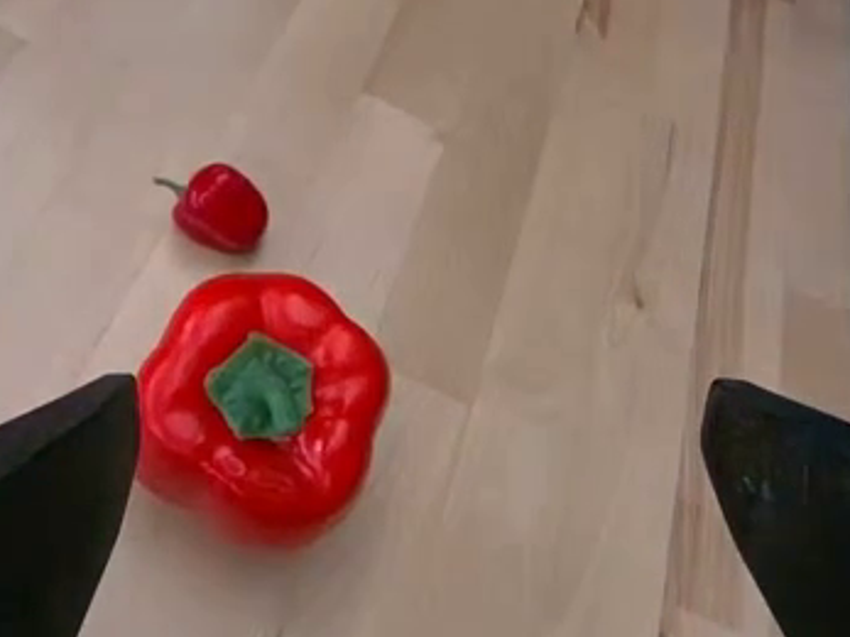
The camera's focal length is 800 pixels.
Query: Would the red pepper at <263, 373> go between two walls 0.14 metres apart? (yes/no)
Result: Yes
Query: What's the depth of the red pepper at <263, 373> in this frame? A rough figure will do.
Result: 22 centimetres
